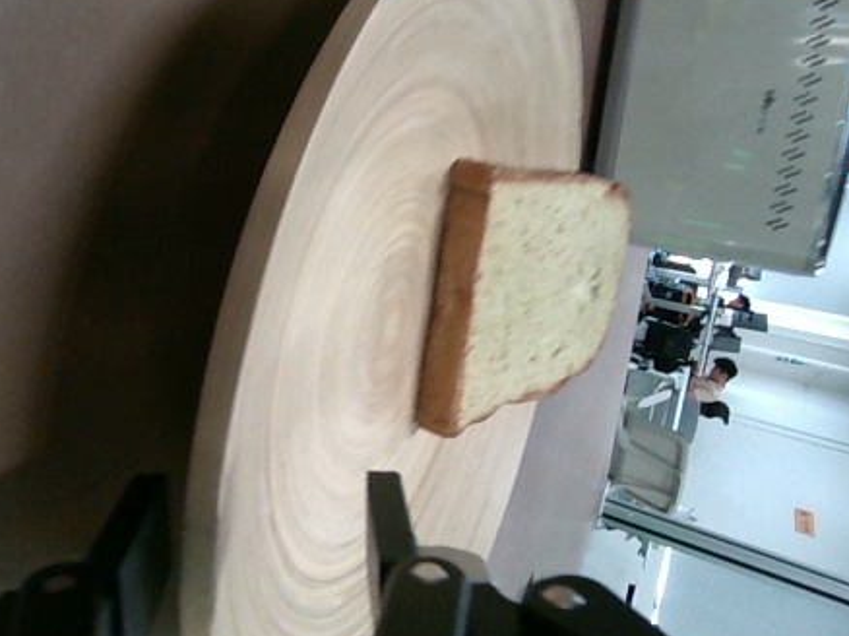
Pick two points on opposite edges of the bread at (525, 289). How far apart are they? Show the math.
Physical span ≈ 10.1 cm
Edge pixels: (510, 399), (543, 171)
Span in the image = √((543 − 510)² + (399 − 171)²) = 230 px
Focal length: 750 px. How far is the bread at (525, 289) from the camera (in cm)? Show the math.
Depth = focal length × physical span / span in the image = 750 × 10.1 / 230 = 32.9 cm
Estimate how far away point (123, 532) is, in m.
0.136
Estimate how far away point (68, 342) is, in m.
0.161
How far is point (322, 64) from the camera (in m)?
0.164
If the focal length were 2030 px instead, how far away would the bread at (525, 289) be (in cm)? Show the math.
Depth = focal length × physical span / span in the image = 2030 × 10.1 / 230 = 89.1 cm
